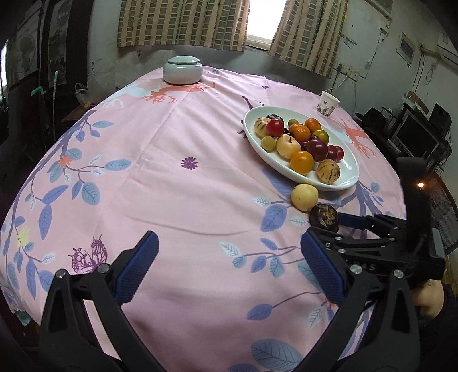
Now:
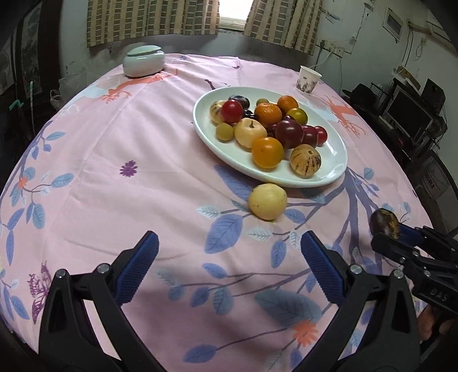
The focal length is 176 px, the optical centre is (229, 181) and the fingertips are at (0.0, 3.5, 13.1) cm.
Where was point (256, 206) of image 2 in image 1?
[298, 198]
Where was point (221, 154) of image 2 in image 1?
[270, 160]
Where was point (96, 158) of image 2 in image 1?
[155, 150]
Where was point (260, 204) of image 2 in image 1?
[301, 197]
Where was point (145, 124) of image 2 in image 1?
[197, 128]
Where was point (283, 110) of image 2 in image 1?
[310, 130]
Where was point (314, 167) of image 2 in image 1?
[335, 176]
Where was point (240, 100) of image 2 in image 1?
[278, 119]
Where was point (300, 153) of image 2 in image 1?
[326, 165]
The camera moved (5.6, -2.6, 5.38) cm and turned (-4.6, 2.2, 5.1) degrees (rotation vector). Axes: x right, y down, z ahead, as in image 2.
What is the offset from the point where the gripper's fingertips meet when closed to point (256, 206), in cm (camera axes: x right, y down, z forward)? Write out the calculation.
In image 1: (298, 198)
Lens distortion: too large to triangulate
Depth ≈ 16.7 cm
Right of the camera = (x − centre x) × depth / focal length = (256 − 229) × 16.7 / 176 = 2.6 cm
Down from the camera = (y − centre y) × depth / focal length = (206 − 181) × 16.7 / 176 = 2.4 cm
From the fingertips = (right, down, depth) − fingertips = (2.6, 2.4, 16.7) − (0.0, 3.5, 13.1) = (2.6, -1.1, 3.6) cm
If I closed now, would that point be between the fingertips? no
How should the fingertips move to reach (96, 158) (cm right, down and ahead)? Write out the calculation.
In image 1: (155, 150)
Lens distortion: too large to triangulate
Depth ≈ 19.5 cm
Right of the camera ≈ -18.6 cm
Down from the camera ≈ -3.3 cm
From the fingertips = (right, down, depth) − fingertips = (-18.6, -3.3, 19.5) − (0.0, 3.5, 13.1) = (-18.6, -6.8, 6.4) cm
If I closed now, would that point be between the fingertips? no
